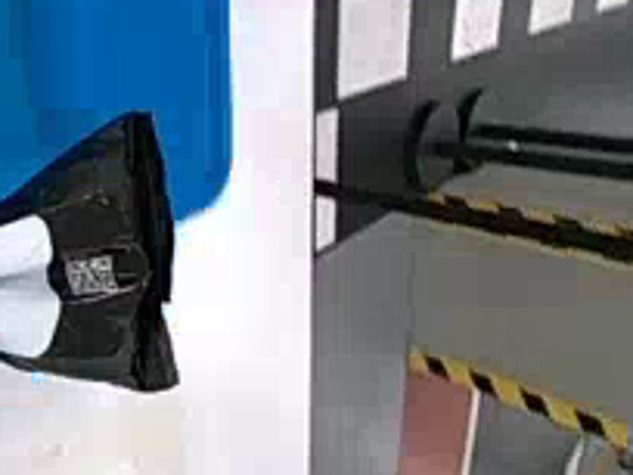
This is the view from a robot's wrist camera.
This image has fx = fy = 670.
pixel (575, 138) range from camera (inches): 100.6
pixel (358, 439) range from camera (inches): 103.6
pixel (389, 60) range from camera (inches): 85.4
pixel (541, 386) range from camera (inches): 99.8
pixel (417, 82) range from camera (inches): 93.1
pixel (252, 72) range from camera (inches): 17.6
